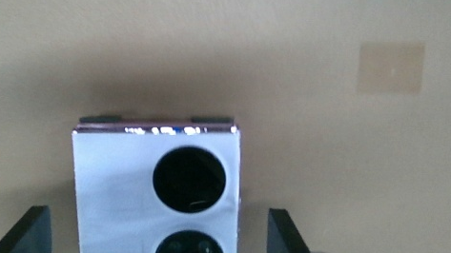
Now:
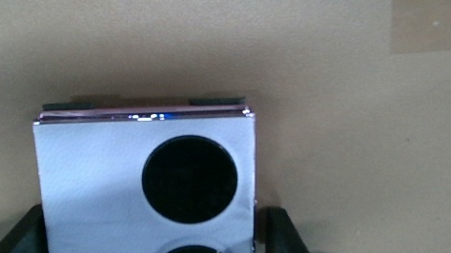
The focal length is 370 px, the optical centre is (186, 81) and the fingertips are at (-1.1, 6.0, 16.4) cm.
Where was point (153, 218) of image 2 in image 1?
[160, 208]
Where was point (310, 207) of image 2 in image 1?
[286, 193]
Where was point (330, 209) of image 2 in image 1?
[303, 197]
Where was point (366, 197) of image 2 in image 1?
[334, 192]
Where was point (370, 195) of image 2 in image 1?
[337, 191]
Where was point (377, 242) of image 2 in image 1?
[344, 224]
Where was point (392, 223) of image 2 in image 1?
[356, 212]
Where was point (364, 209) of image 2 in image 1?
[333, 200]
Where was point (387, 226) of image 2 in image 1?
[352, 214]
